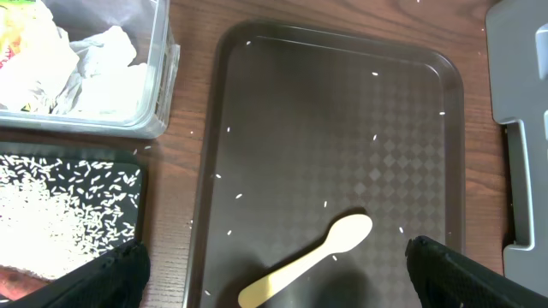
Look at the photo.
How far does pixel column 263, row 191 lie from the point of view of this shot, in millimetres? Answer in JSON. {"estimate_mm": 301}
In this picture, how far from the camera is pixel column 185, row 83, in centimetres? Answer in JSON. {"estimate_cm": 30.6}
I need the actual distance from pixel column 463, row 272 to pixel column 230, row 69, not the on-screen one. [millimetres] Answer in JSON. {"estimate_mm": 292}
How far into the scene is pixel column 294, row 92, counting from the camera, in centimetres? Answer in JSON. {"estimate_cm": 32.1}
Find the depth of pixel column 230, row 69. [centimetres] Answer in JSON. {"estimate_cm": 31.3}
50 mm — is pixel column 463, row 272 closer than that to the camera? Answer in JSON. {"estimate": false}
